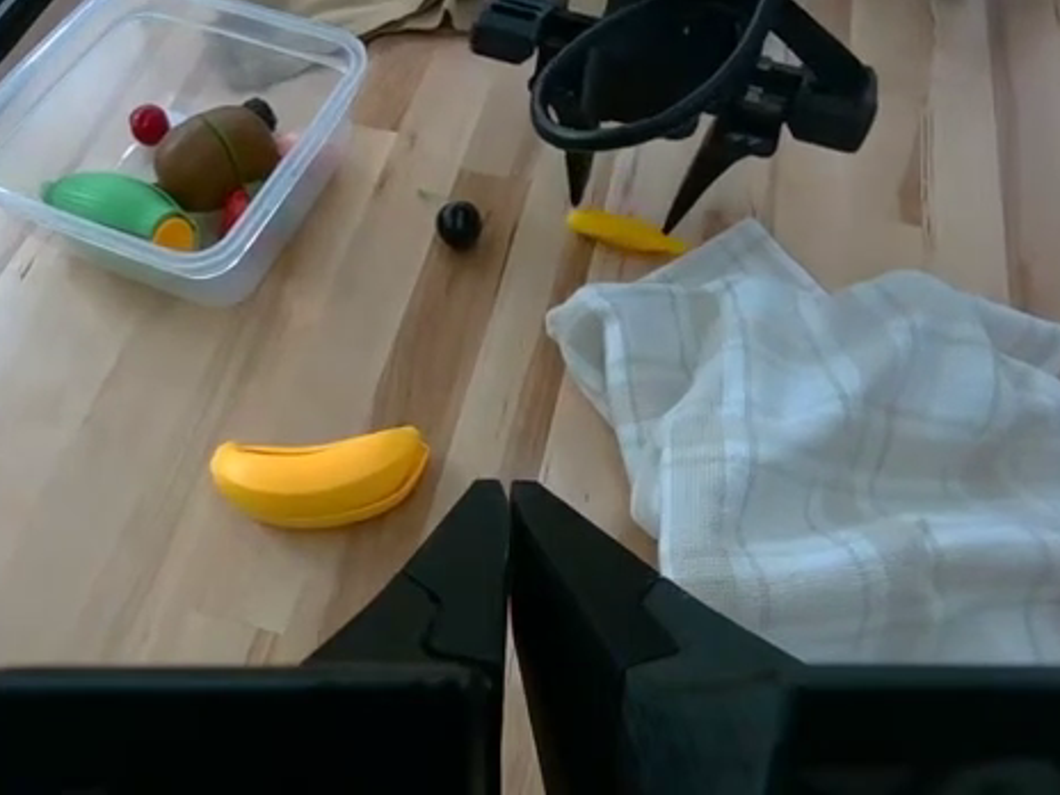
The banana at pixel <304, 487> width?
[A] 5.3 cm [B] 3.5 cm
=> B
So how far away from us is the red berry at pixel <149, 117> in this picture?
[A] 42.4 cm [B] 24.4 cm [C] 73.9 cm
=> A
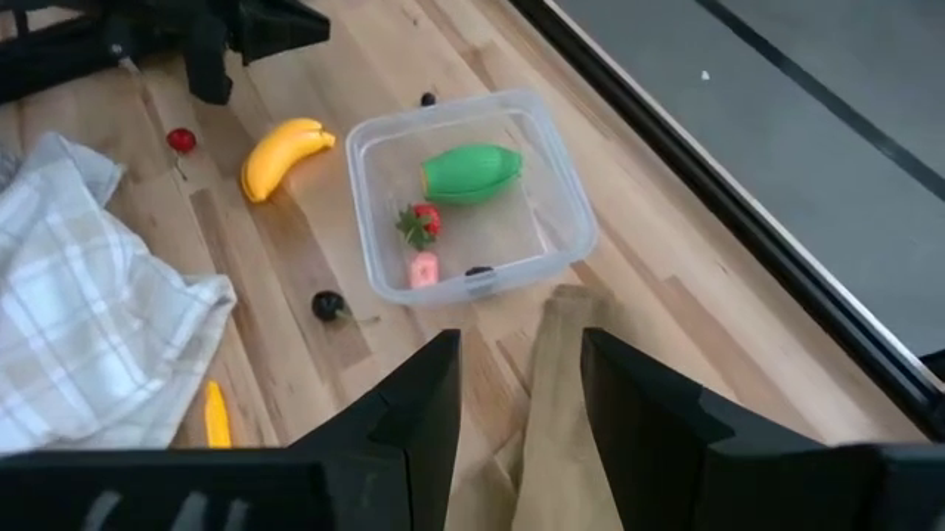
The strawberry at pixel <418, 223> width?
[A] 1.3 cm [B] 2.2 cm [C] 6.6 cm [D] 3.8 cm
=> D
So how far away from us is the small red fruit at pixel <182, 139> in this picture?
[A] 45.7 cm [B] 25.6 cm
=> A
